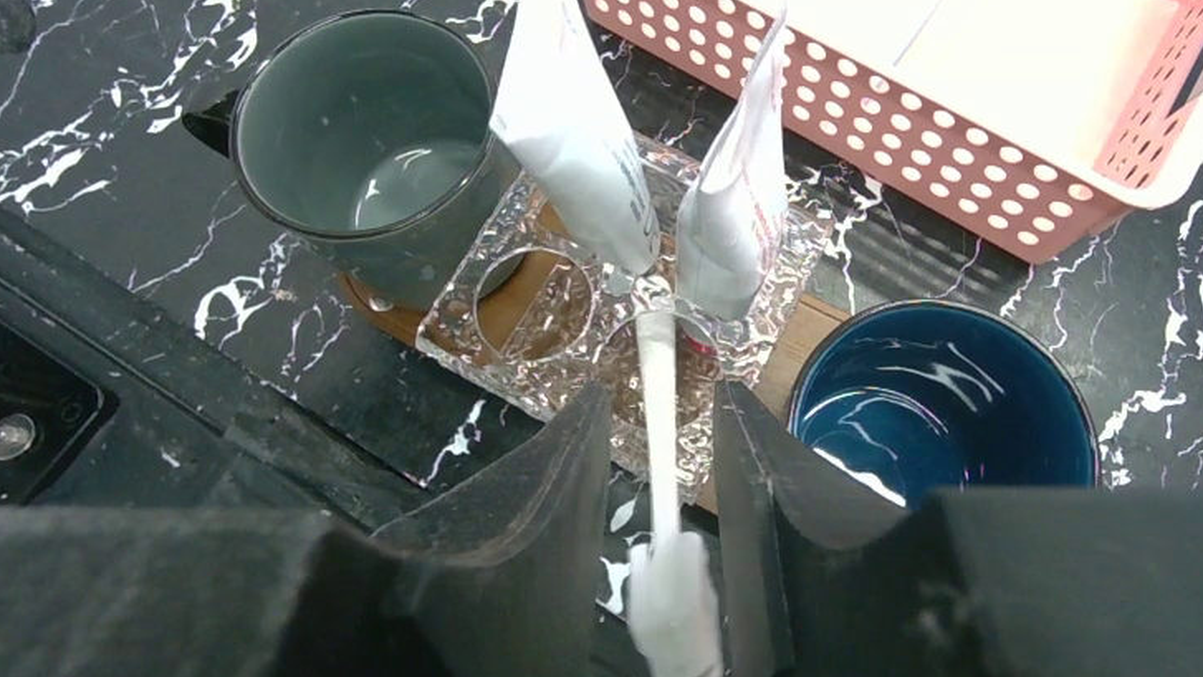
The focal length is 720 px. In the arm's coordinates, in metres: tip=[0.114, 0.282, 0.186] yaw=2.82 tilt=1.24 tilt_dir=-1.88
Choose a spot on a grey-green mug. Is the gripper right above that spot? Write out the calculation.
Grey-green mug: at (374, 164)
Where the gripper would land: (647, 434)
Error right in the picture ≈ -0.124 m
Error up in the picture ≈ 0.134 m
Picture right, in the arm's axes = (cos(yaw), sin(yaw)) = (cos(2.82), sin(2.82)) = (-0.949, 0.316)
Picture up, in the arm's axes = (-sin(yaw), cos(yaw)) = (-0.316, -0.949)
Move = error right * picture right + error up * picture up = -0.124 * (-0.949, 0.316) + 0.134 * (-0.316, -0.949) = (0.075, -0.166) m
Target = tip + move = (0.114, 0.282) + (0.075, -0.166) = (0.189, 0.116) m
Length of the move = sqrt(0.075^2 + (-0.166)^2) = 0.182 m
Lined up (within 0.02 m)? 0.182 >= 0.02, so no
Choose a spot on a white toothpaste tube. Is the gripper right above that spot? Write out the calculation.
White toothpaste tube: at (560, 123)
Where the gripper would land: (647, 434)
Error right in the picture ≈ -0.015 m
Error up in the picture ≈ 0.056 m
Picture right, in the arm's axes = (cos(yaw), sin(yaw)) = (cos(2.82), sin(2.82)) = (-0.949, 0.316)
Picture up, in the arm's axes = (-sin(yaw), cos(yaw)) = (-0.316, -0.949)
Move = error right * picture right + error up * picture up = -0.015 * (-0.949, 0.316) + 0.056 * (-0.316, -0.949) = (-0.003, -0.058) m
Target = tip + move = (0.114, 0.282) + (-0.003, -0.058) = (0.111, 0.224) m
Length of the move = sqrt((-0.003)^2 + (-0.058)^2) = 0.058 m
Lined up (within 0.02 m)? 0.058 >= 0.02, so no
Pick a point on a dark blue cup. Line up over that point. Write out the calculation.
Dark blue cup: at (935, 401)
Where the gripper would land: (647, 434)
Error right in the picture ≈ 0.103 m
Error up in the picture ≈ 0.024 m
Picture right, in the arm's axes = (cos(yaw), sin(yaw)) = (cos(2.82), sin(2.82)) = (-0.949, 0.316)
Picture up, in the arm's axes = (-sin(yaw), cos(yaw)) = (-0.316, -0.949)
Move = error right * picture right + error up * picture up = 0.103 * (-0.949, 0.316) + 0.024 * (-0.316, -0.949) = (-0.105, 0.010) m
Target = tip + move = (0.114, 0.282) + (-0.105, 0.010) = (0.009, 0.292) m
Length of the move = sqrt((-0.105)^2 + 0.010^2) = 0.105 m
Already lined up (within 0.02 m)? 0.105 >= 0.02, so no
